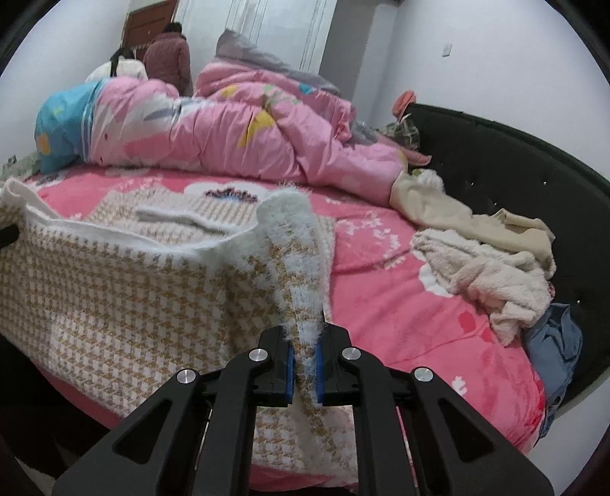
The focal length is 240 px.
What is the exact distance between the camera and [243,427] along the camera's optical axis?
4.6 cm

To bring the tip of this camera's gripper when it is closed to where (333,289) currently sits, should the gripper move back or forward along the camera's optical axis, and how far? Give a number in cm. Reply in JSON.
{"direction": "forward", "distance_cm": 18.9}

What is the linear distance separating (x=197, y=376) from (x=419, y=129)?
4.682 ft

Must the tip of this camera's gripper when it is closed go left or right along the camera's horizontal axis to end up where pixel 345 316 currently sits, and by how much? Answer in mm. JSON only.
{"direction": "right", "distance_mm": 53}

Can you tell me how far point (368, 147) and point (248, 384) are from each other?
2.562ft

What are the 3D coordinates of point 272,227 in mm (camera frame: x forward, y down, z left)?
(108, -12, 14)

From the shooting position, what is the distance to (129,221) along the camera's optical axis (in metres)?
0.293

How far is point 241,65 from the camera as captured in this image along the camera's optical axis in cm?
63.0

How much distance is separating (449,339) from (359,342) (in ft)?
0.463

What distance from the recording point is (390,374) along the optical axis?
6.5cm

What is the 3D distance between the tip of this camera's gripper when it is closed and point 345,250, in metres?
0.271

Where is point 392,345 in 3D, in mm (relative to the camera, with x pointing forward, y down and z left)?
(250, 110, -108)

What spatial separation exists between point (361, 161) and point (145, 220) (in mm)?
496

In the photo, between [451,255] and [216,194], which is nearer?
[451,255]

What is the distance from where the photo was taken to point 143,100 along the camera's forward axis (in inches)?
16.74

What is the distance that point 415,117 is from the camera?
112.2 cm

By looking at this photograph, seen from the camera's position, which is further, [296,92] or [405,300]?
[296,92]

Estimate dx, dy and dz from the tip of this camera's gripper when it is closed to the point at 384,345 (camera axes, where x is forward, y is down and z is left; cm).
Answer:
(11.8, 7.2, -9.5)

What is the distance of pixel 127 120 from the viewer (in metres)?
0.432

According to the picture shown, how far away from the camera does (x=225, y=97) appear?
580 millimetres

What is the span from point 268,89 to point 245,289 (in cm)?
64.3

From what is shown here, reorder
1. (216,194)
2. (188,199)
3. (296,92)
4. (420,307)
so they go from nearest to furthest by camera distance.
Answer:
(420,307) → (188,199) → (216,194) → (296,92)

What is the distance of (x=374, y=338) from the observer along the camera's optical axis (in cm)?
25.5

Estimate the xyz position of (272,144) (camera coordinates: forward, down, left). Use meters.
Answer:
(0.535, -0.268, 0.075)

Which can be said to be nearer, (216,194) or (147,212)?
(147,212)

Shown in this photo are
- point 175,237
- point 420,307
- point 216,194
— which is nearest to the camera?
point 175,237

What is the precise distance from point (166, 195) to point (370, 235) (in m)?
0.396
